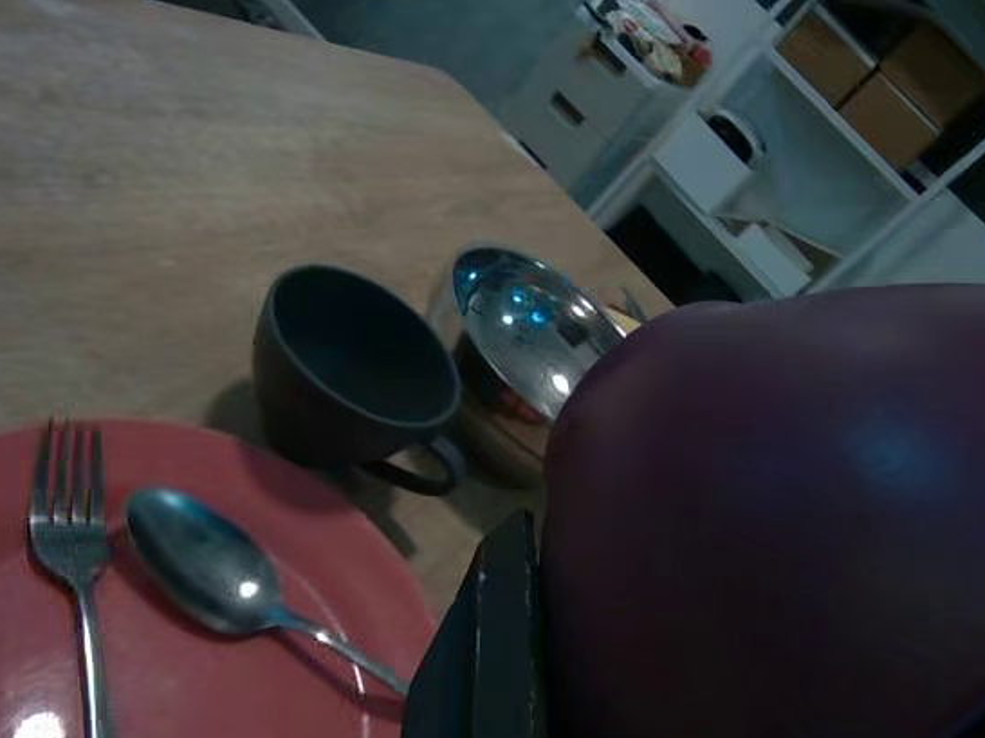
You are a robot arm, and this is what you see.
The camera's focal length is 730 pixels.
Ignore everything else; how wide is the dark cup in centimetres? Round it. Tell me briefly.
Just about 10 cm.
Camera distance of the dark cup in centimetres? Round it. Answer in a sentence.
It's about 29 cm away.
